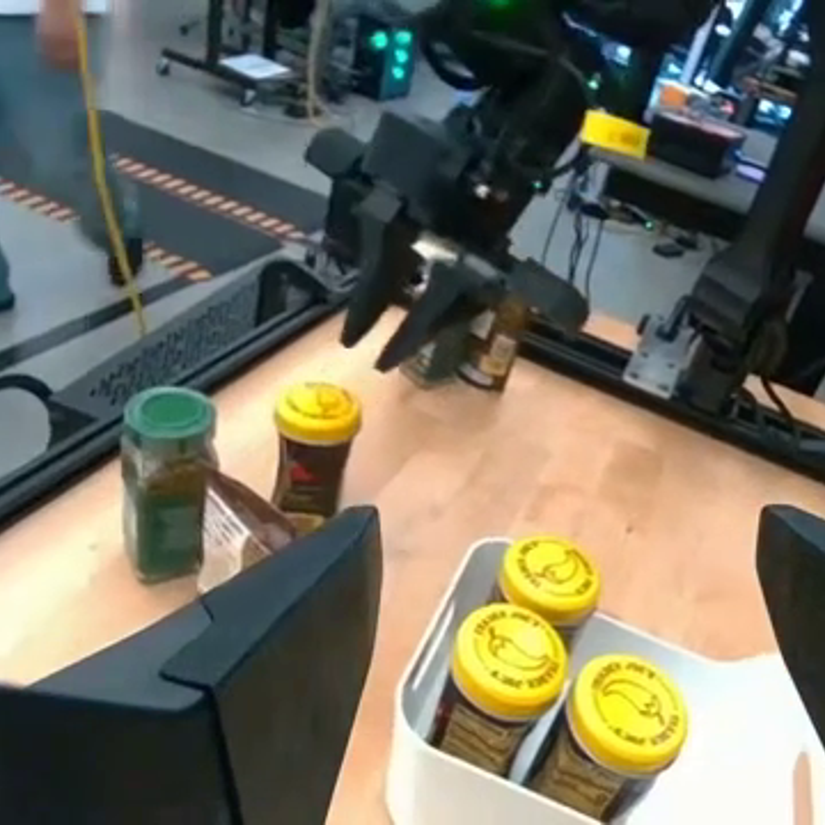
Suppose a haze effect is added that grows stronger toward the bottom of the picture; which of the green-lidded jar @ <166, 454> or the yellow-lidded spice jar @ <507, 656> looks hazier?
[A] the yellow-lidded spice jar
[B] the green-lidded jar
Answer:
A
If you tore the picture into two strips with a vertical tear separating the yellow-lidded spice jar @ <507, 656> from the green-lidded jar @ <166, 454>, which strip would the yellow-lidded spice jar @ <507, 656> be on, the left or right strip?
[A] left
[B] right
Answer:
B
With x counting up from the image's left edge, would assigning the green-lidded jar @ <166, 454>'s x to the yellow-lidded spice jar @ <507, 656> by mistake give an x that is too small or too large?
[A] too large
[B] too small
Answer:
B
Before grasping, the arm should get the white tray @ <732, 782> into the image centre. Should the camera yaw right or left?
[A] left
[B] right
Answer:
B
